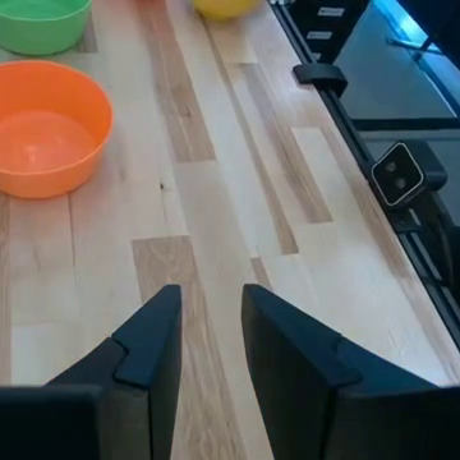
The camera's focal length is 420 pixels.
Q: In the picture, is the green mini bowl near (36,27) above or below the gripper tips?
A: above
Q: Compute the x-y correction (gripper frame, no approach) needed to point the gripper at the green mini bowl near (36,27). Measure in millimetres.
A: left by 140, up by 105
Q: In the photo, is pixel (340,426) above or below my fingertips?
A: below
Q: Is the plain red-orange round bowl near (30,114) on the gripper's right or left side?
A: left
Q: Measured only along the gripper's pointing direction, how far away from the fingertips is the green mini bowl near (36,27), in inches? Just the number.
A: 12.7
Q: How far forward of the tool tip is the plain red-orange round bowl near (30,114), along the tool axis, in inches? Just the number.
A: 10.8
